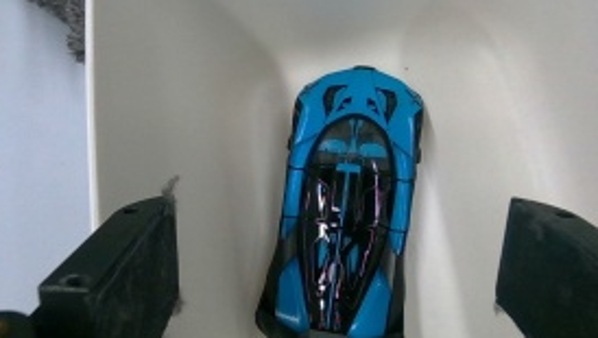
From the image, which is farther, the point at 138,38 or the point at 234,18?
the point at 234,18

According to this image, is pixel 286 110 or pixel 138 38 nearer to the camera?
pixel 138 38

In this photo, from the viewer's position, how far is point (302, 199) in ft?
0.77

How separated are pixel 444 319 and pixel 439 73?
0.14 meters

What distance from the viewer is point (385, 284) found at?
21.9 cm

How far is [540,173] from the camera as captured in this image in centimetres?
25.2

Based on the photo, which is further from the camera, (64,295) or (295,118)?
(295,118)

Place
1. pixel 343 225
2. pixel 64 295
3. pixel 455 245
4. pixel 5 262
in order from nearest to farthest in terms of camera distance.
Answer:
pixel 64 295 < pixel 343 225 < pixel 455 245 < pixel 5 262

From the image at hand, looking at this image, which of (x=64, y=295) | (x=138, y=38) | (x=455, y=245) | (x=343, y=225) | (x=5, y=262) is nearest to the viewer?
(x=64, y=295)

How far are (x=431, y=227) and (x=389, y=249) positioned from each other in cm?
4.2

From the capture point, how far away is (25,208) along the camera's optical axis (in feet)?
0.93

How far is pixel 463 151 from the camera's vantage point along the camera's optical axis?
26.4cm

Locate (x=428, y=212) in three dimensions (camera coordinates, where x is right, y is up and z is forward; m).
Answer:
(0.070, -0.024, 0.258)

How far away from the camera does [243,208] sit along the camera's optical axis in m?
0.26

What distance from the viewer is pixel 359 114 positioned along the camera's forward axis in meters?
0.25

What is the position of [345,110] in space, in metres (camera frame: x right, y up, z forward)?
(0.024, 0.031, 0.250)

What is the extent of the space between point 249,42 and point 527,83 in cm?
15.3

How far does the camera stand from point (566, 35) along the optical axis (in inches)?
9.17

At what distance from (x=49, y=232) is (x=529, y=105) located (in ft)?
0.93

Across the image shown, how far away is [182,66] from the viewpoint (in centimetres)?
19.9

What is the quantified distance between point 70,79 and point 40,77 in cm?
2.2

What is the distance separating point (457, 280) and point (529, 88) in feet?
0.37

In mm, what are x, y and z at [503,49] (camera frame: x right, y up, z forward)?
(116, 68, 273)
